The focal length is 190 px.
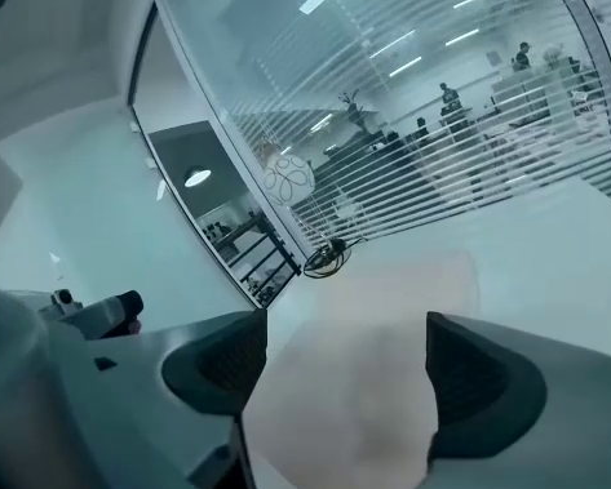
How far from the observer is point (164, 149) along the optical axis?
65.15 inches

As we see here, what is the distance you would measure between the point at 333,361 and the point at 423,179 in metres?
0.437

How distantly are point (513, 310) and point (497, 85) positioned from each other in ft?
1.407

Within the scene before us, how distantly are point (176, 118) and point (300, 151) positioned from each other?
1.698 meters

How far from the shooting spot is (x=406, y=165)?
1.340 feet

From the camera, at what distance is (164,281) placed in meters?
1.186

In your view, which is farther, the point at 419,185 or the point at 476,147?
the point at 419,185

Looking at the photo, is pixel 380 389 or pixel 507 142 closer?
pixel 380 389

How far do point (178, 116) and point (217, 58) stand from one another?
1389 mm

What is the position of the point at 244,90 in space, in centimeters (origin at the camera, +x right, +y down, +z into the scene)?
(-22.0, -49.0, 52.1)

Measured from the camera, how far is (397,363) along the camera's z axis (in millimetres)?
224

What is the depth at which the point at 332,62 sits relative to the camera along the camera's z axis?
352 millimetres

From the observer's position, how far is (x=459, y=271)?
0.861 ft

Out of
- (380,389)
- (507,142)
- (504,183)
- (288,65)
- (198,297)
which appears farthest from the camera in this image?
(198,297)

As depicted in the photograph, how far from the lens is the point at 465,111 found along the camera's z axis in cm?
26.4

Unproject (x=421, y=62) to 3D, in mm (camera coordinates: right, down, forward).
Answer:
(232, -382, 255)

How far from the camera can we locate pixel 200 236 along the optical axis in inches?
54.22
